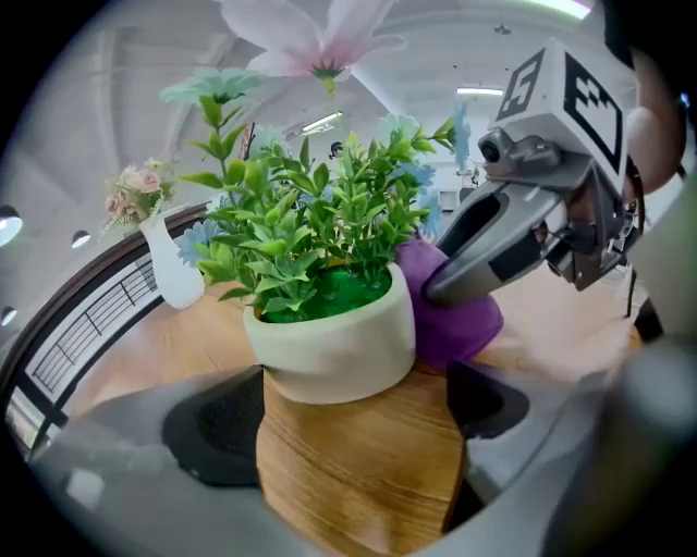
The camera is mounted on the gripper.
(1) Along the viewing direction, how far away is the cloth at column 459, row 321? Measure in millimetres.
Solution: About 106 millimetres.
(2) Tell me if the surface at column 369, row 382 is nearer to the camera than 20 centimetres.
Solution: Yes.
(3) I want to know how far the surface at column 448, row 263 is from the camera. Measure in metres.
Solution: About 0.099 metres.
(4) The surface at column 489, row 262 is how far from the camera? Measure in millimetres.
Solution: About 74 millimetres.
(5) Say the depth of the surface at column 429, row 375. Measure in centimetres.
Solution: About 11.5 centimetres.
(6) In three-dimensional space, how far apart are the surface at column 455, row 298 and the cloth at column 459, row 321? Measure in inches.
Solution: About 0.9 inches.
